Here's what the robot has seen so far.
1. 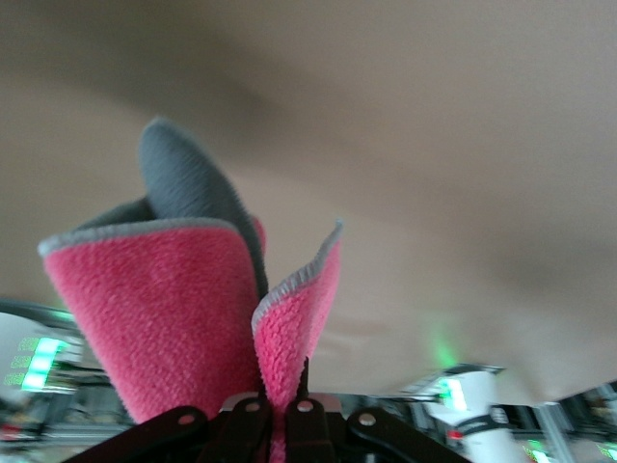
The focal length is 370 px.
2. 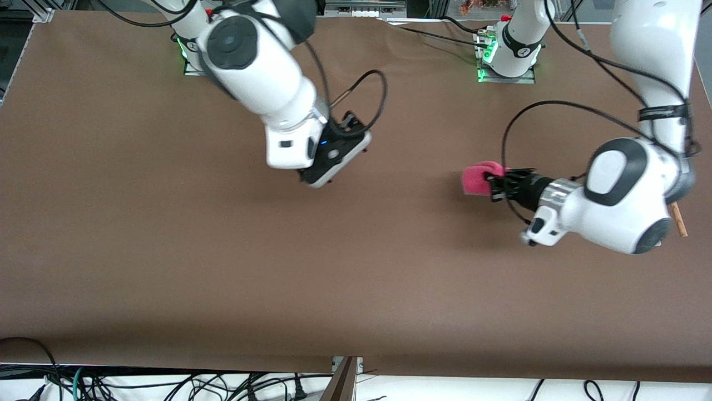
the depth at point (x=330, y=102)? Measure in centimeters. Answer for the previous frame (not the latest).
34.2 cm
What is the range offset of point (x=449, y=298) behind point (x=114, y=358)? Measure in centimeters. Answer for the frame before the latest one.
51.6 cm
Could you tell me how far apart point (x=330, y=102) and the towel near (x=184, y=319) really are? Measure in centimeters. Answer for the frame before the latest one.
25.3 cm
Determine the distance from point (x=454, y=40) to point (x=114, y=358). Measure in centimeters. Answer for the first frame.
33.1 cm
